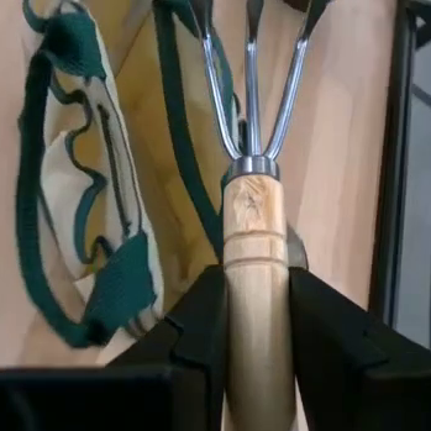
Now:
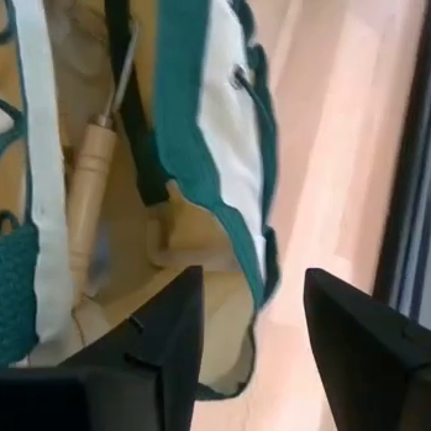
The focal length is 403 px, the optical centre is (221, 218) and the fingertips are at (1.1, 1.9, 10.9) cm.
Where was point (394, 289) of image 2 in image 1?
[385, 314]
